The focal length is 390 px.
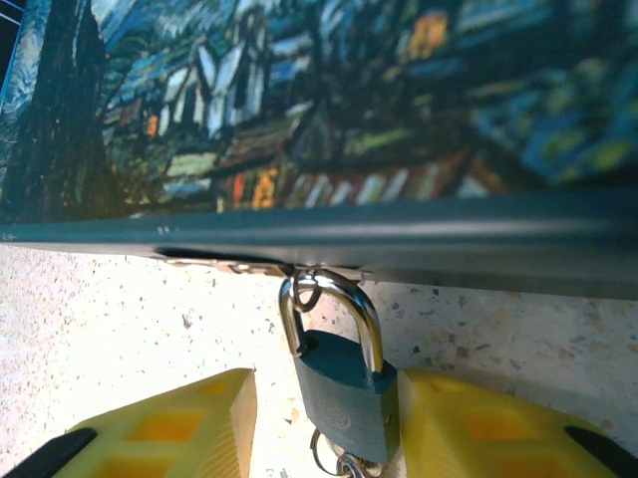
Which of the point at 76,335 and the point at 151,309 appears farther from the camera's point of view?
the point at 76,335

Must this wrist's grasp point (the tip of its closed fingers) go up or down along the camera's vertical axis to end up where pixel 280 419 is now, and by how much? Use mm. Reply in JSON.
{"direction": "down", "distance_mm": 21}

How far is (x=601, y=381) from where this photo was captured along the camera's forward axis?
0.249 feet

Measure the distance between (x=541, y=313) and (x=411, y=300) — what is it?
31 mm

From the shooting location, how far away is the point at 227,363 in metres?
0.14

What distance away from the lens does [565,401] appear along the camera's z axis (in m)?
0.08

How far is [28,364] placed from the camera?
253 millimetres

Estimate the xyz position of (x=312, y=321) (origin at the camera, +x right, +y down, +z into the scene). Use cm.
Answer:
(-0.2, 2.4, 12.1)

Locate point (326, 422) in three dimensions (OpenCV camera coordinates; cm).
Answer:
(0.1, 4.1, 8.8)

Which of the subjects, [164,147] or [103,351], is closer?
[164,147]

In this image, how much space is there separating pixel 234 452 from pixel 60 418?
0.19 metres

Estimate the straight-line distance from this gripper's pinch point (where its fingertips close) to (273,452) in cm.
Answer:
4.4

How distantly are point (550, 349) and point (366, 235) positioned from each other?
7.4 cm

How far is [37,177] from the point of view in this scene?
0.07 metres

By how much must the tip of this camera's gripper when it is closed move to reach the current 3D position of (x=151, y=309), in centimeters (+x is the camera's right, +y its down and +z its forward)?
(-7.9, -0.4, 8.4)

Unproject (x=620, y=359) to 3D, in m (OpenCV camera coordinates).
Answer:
(0.058, 0.023, 0.075)

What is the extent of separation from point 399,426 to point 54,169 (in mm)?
85

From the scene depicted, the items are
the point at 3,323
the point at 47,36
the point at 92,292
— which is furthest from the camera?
the point at 3,323

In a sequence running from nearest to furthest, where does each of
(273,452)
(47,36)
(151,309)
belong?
(47,36) < (273,452) < (151,309)

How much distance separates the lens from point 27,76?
3.67 inches

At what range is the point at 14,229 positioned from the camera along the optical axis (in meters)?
0.08

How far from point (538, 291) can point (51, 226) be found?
94 mm

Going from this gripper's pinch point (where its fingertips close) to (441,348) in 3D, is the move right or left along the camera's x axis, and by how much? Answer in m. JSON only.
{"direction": "right", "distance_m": 0.028}

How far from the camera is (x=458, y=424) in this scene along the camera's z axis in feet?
0.21

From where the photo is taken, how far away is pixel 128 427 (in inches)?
2.58

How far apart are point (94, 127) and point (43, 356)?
0.798ft

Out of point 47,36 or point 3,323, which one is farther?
point 3,323
